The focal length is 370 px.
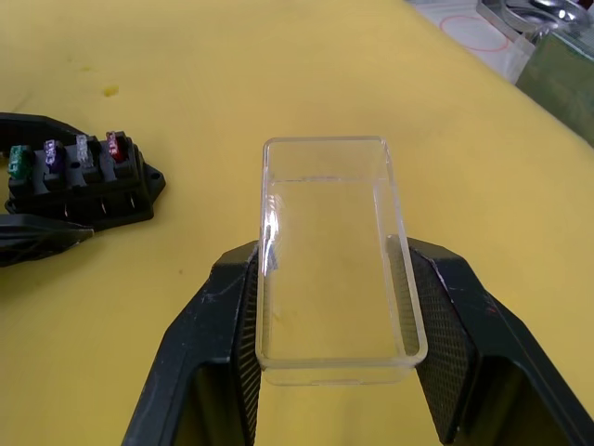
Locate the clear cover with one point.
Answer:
(334,251)

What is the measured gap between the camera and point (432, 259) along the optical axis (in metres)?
0.076

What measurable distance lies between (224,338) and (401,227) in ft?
0.177

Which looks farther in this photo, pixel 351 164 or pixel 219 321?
pixel 351 164

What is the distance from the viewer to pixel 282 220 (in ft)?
0.351

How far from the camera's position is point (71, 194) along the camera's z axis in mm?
180

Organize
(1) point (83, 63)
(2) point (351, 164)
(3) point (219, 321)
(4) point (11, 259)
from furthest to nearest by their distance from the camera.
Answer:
1. (1) point (83, 63)
2. (4) point (11, 259)
3. (2) point (351, 164)
4. (3) point (219, 321)

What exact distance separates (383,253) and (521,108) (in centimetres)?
28.1

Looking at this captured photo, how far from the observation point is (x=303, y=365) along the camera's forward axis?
0.071 metres

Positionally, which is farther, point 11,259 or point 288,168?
point 11,259

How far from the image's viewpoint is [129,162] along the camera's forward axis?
188 mm

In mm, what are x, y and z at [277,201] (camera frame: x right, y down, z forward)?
(-6, -5, 111)

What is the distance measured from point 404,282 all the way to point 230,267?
3.8 centimetres

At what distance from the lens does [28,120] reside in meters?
0.212

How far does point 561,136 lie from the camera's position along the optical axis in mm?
282

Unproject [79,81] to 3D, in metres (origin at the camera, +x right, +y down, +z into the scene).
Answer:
(-0.164, -0.103, 0.270)

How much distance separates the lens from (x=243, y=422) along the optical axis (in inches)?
2.53

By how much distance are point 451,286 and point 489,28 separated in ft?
1.547
